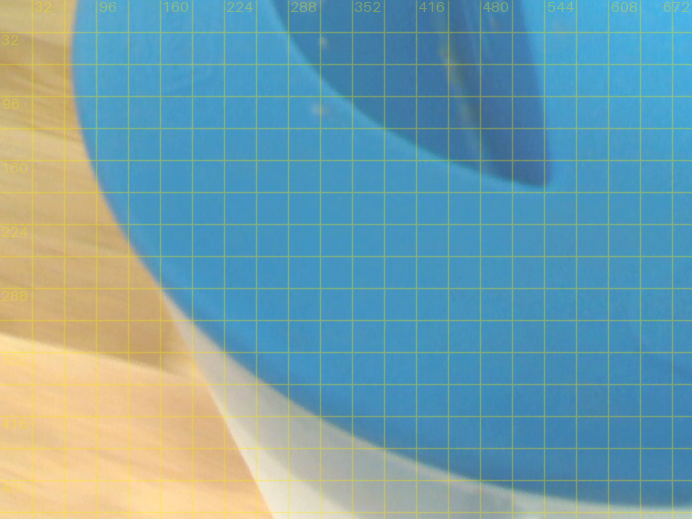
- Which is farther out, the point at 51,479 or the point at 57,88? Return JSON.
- {"value": "point at 57,88"}
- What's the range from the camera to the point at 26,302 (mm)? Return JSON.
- {"value_mm": 381}
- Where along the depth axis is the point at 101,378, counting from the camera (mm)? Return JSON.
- {"value_mm": 374}
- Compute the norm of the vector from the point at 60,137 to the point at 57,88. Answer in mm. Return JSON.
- {"value_mm": 28}
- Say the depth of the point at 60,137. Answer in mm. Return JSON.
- {"value_mm": 415}
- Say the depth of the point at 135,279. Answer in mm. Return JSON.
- {"value_mm": 393}
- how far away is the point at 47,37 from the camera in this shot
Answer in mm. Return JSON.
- {"value_mm": 434}
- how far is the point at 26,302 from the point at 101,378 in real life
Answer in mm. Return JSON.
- {"value_mm": 49}
